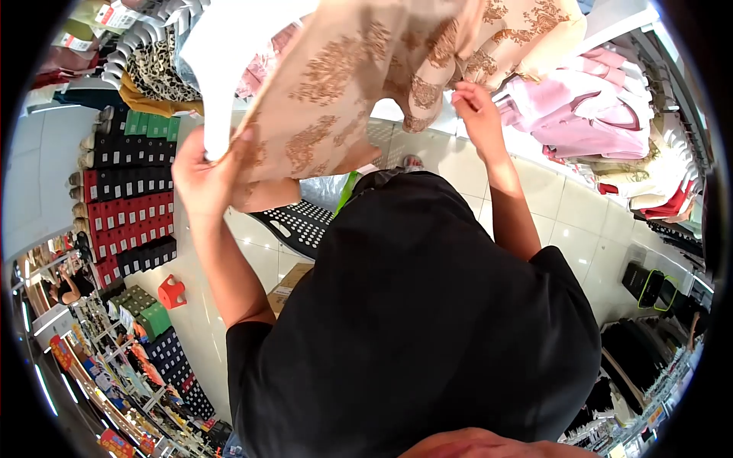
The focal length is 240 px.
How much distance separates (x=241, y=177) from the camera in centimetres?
25.0

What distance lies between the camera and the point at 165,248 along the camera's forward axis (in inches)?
60.03

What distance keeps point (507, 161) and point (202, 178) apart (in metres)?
0.402

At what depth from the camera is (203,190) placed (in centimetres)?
19.4

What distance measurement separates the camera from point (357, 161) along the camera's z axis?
2.083 feet

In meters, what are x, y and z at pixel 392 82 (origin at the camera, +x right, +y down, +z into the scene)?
(0.065, -0.323, 0.464)

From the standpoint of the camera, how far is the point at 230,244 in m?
0.278

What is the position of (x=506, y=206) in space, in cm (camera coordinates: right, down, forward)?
(23.4, -2.9, 33.3)

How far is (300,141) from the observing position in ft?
1.113

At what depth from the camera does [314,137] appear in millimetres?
369

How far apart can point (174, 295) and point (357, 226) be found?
8.100ft

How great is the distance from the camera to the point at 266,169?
0.287 meters

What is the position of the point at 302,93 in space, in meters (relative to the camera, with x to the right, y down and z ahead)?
(-0.065, -0.140, 0.218)

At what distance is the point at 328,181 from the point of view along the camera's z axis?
1.266m
